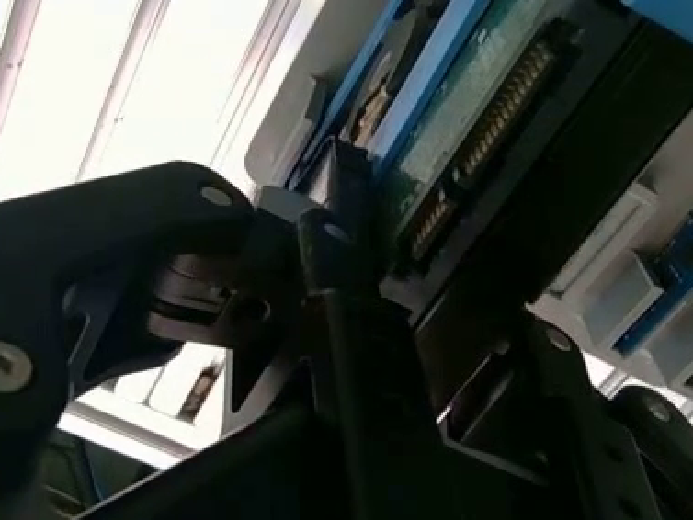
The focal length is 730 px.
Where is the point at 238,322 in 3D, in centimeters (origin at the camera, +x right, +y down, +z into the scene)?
(-1.6, 0.9, 11.1)

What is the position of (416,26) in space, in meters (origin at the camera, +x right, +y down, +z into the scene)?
(0.017, -0.057, 0.178)

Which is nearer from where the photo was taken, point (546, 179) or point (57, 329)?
point (57, 329)

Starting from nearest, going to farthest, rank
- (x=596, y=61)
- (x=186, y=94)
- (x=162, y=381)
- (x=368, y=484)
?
(x=368, y=484) → (x=596, y=61) → (x=186, y=94) → (x=162, y=381)

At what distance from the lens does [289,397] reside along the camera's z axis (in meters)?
0.095

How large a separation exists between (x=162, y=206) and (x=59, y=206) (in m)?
0.014

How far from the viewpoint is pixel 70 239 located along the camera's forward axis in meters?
0.088

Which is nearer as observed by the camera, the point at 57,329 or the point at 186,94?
the point at 57,329

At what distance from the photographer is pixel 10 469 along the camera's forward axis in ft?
0.215

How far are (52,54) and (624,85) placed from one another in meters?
0.226

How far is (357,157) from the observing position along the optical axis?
0.519 feet

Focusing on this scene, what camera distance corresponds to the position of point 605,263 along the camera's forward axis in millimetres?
274

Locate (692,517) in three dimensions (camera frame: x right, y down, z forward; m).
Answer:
(0.049, 0.037, 0.102)

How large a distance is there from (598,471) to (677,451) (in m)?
0.028

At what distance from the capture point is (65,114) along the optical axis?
0.276m

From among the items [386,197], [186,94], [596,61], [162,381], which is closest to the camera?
[596,61]

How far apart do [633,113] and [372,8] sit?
16.3cm

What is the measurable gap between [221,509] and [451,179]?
0.064 metres

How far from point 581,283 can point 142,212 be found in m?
0.216

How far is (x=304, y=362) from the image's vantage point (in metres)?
0.093

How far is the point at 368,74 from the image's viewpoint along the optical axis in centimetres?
19.7

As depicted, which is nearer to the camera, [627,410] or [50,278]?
[50,278]

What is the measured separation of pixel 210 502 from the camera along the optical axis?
7.0 centimetres
